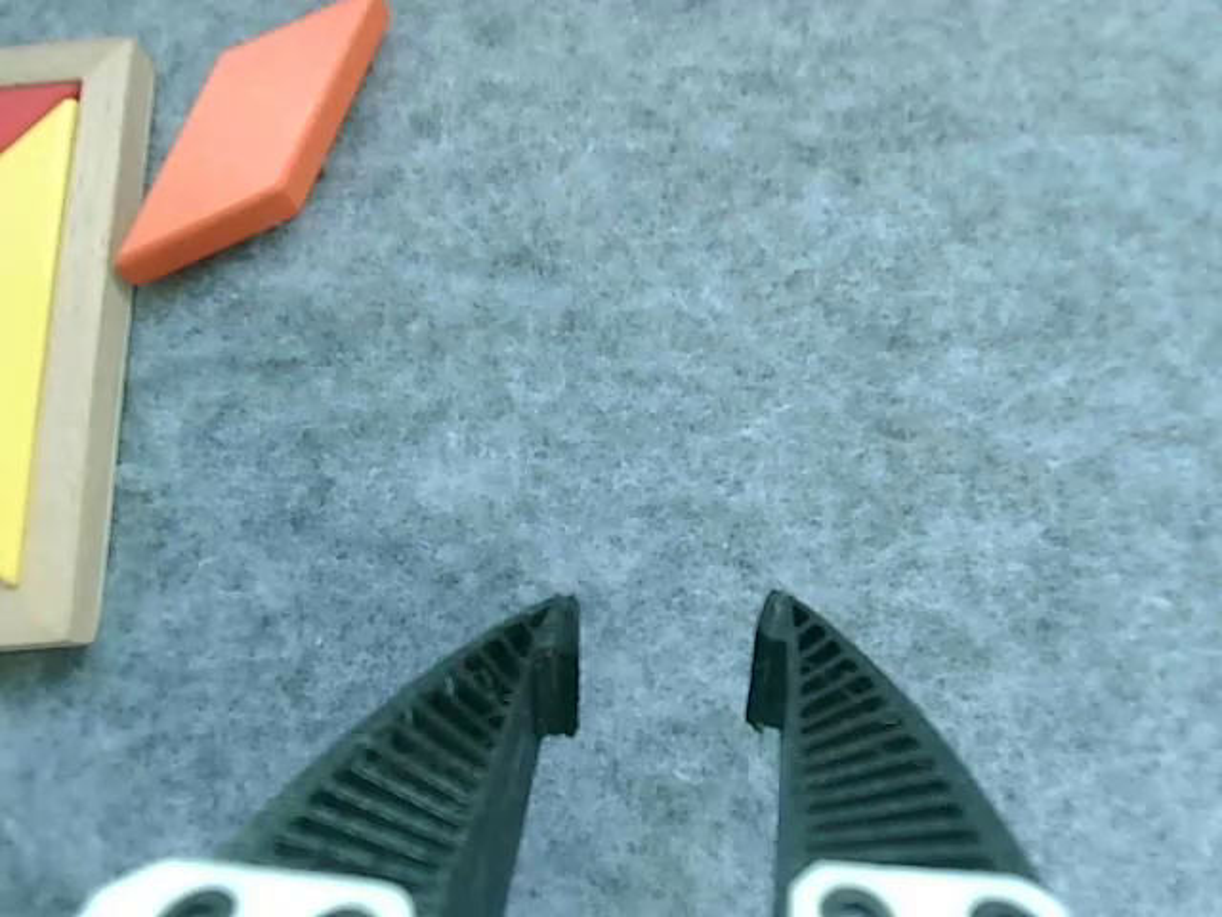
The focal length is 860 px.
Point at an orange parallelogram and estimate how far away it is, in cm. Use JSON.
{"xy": [258, 130], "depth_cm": 16.5}
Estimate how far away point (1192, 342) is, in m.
0.153
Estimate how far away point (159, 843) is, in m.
0.140
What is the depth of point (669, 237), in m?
0.165
